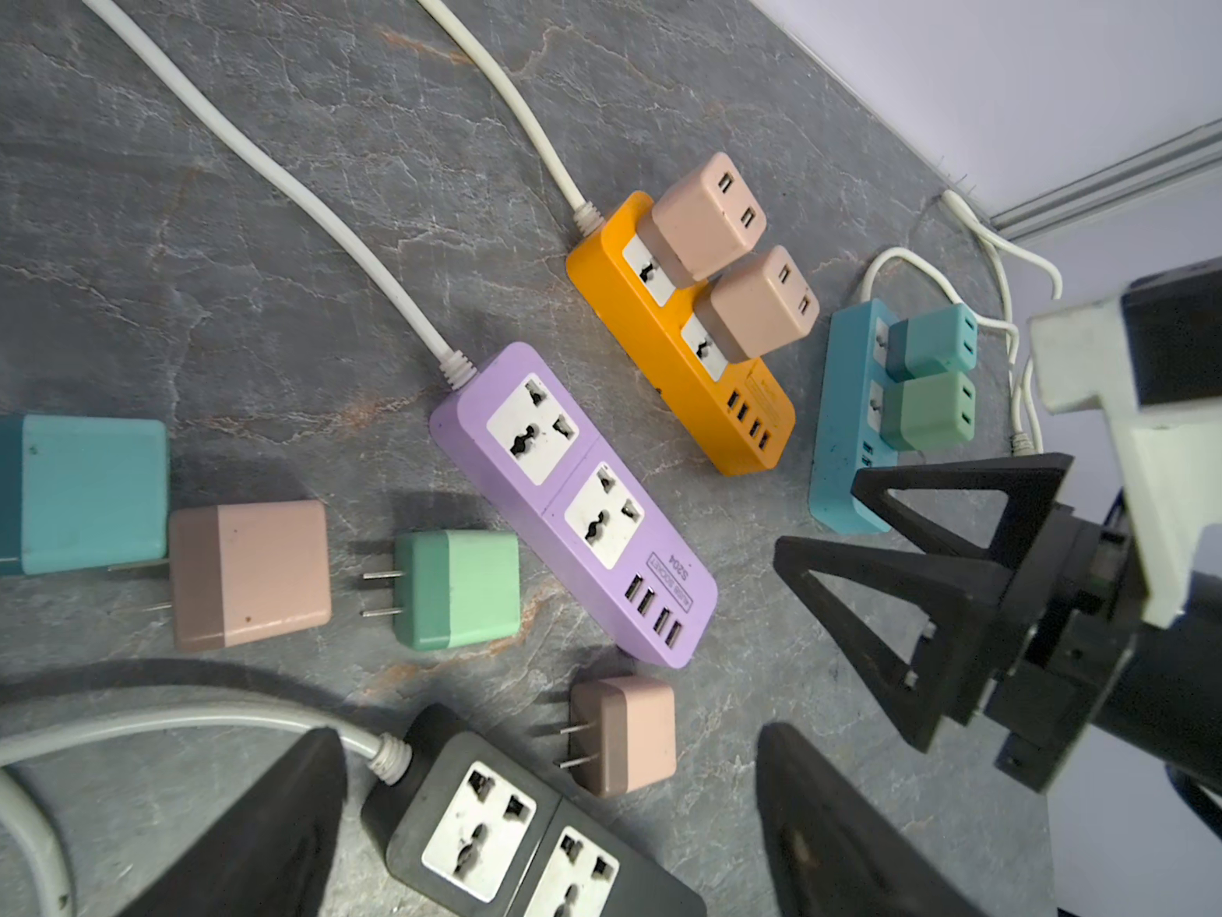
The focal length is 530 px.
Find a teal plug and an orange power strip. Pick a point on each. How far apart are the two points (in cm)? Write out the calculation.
Teal plug: at (60, 478), depth ≈ 14.8 cm
Orange power strip: at (735, 410), depth ≈ 29.1 cm
Gap in the image plane ≈ 24.6 cm
Depth gap = 29.1 - 14.8 = 14.3 cm
Total distance = √(gap in the image plane² + depth gap²) = √(24.6² + 14.3²) = 28.5 cm
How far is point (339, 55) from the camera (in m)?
0.231
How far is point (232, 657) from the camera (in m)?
0.186
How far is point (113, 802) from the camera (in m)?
0.165
